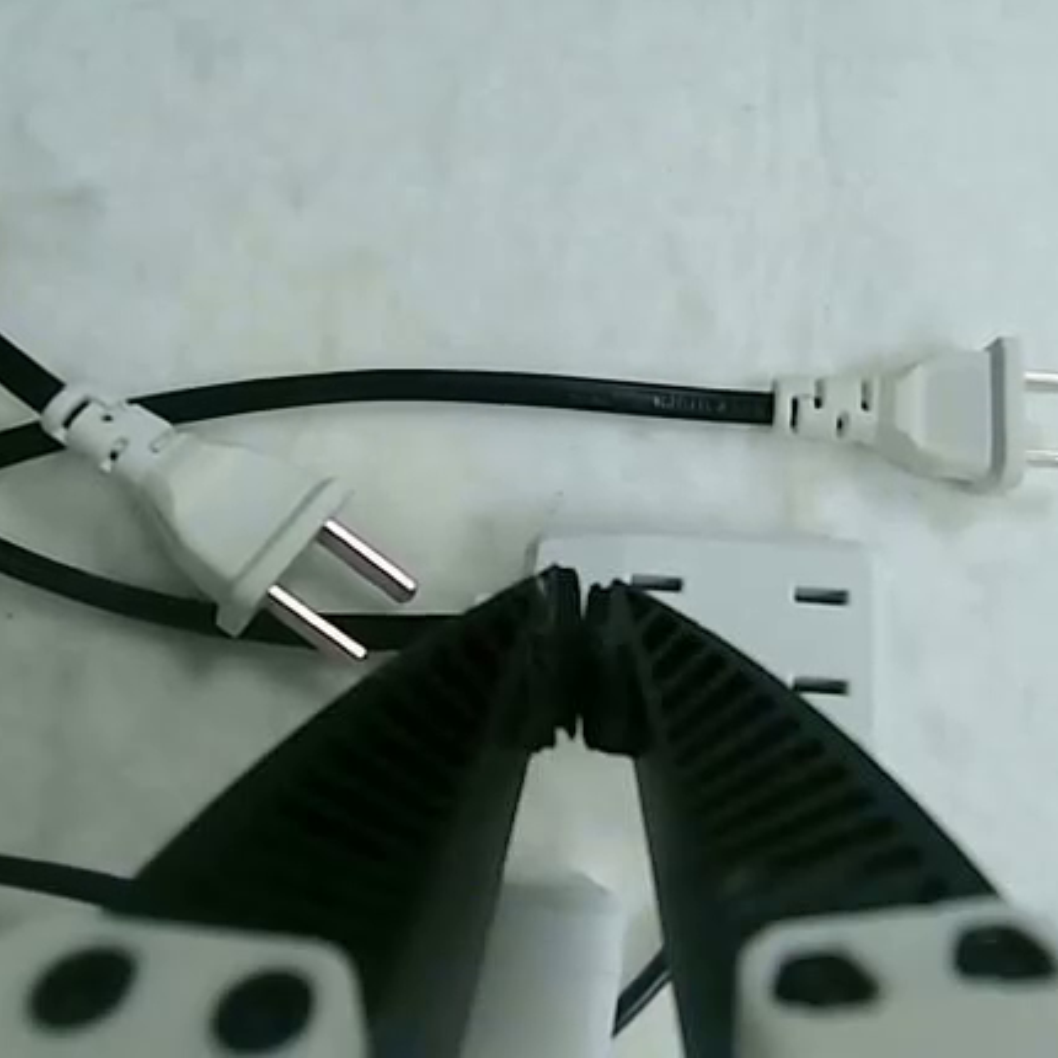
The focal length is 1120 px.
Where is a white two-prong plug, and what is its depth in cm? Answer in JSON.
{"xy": [232, 510], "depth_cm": 14.9}
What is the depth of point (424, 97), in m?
0.189
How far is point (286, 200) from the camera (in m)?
0.180
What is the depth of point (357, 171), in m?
0.183
